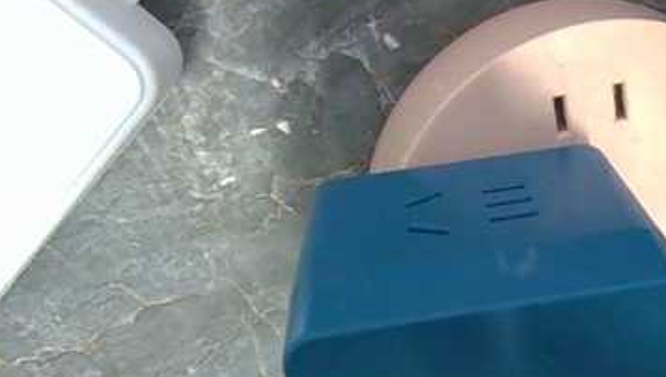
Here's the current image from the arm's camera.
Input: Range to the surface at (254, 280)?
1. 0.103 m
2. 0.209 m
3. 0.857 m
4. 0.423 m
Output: 2
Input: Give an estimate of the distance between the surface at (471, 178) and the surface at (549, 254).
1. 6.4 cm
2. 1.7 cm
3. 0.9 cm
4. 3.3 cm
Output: 4
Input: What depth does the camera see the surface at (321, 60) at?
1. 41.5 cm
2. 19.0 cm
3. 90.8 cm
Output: 2
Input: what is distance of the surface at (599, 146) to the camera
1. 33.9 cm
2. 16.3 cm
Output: 2
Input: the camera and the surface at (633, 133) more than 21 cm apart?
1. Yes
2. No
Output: 2
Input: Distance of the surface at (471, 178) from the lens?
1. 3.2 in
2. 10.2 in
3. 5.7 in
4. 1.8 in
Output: 3
